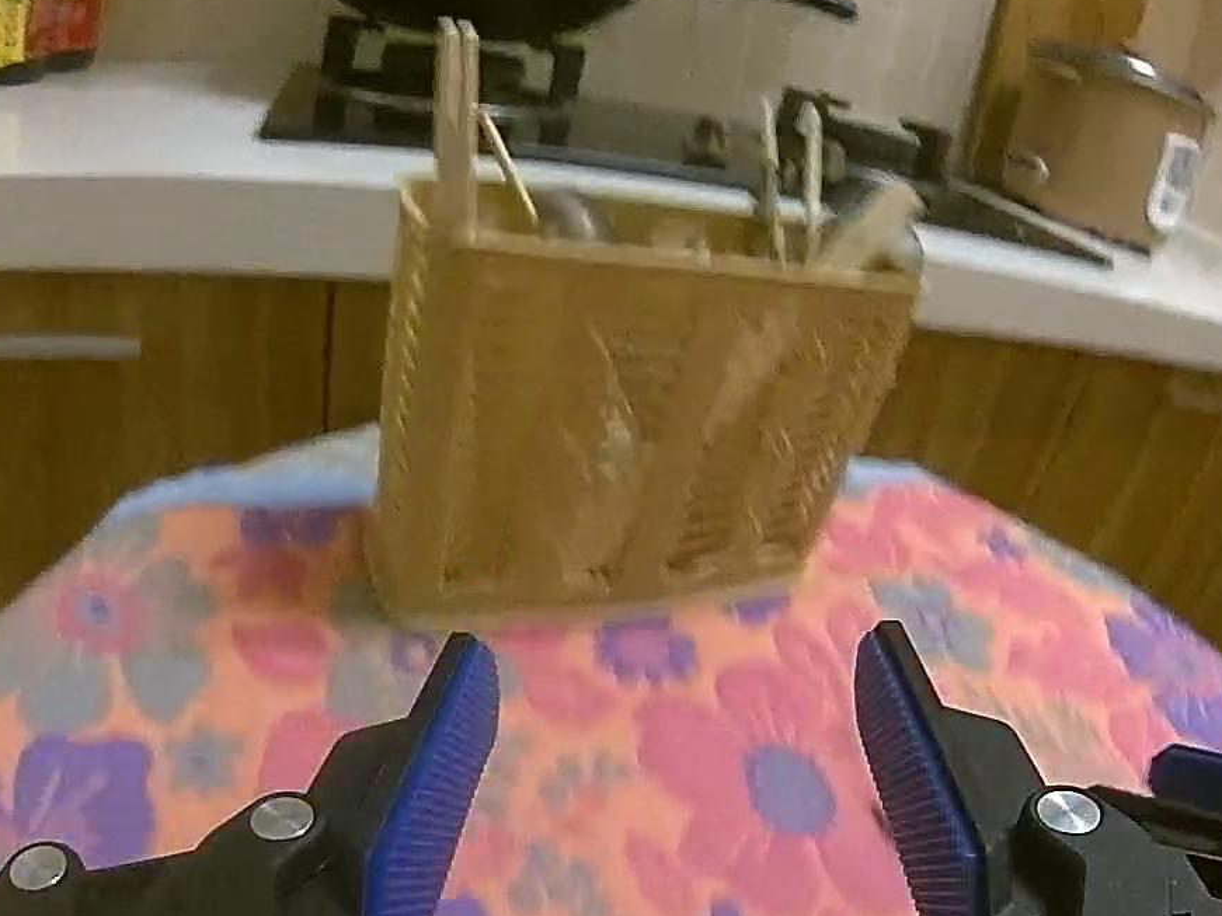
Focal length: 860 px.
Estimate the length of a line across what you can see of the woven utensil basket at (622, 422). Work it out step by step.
Real span ≈ 15.6 cm
Opposite edges: (626, 607), (662, 204)
Span in pixels = √((662 - 626)² + (607 - 204)²) = 405 px
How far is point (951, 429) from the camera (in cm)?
66.7
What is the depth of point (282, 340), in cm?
42.4
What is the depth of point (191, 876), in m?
0.062
